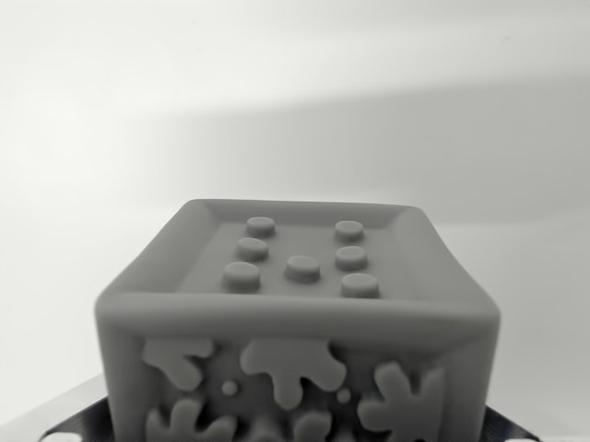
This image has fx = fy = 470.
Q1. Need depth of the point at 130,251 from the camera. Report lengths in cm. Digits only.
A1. 22.7

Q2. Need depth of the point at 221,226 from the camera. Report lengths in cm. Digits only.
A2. 10.1

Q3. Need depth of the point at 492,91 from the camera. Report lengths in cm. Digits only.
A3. 20.6

